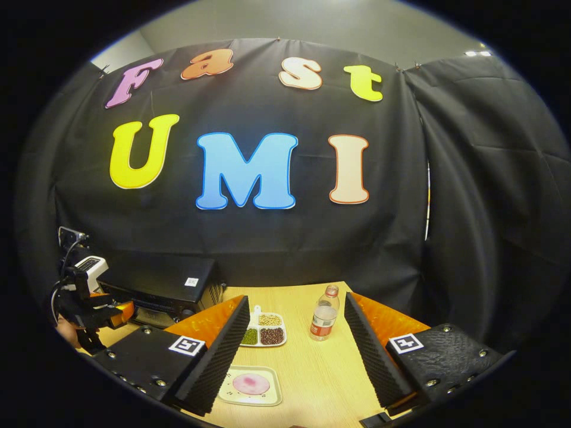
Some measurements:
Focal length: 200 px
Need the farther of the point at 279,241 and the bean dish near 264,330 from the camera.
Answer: The point at 279,241
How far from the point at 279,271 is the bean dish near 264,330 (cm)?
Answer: 28.1 centimeters
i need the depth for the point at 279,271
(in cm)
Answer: 69.3 centimeters
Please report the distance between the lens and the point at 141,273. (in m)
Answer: 0.412 meters
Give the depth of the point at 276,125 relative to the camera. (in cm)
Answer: 59.1 centimeters
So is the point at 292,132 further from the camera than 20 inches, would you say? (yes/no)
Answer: Yes
